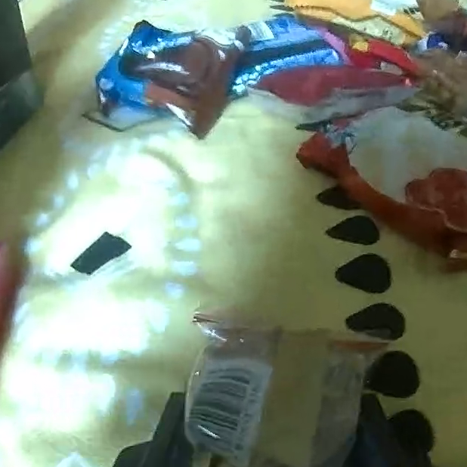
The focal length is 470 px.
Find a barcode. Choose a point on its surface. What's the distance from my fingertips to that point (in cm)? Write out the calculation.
Where the fingertips would meet: pixel (264, 418), depth ~ 13.1 cm
Barcode: pixel (229, 398), depth ~ 10.1 cm
Ahead = object depth - fingertip depth = 10.1 - 13.1 = -3.0 cm
Right of the fingertips ~ -0.8 cm
Down from the fingertips ~ -1.2 cm
Total distance = sqrt(ahead**2 + right**2 + down**2) = sqrt((-3.0)**2 + (-0.8)**2 + (-1.2)**2) = 3.3 cm
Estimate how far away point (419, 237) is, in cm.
15.2
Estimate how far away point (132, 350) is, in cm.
13.4
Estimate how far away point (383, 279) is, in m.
0.148
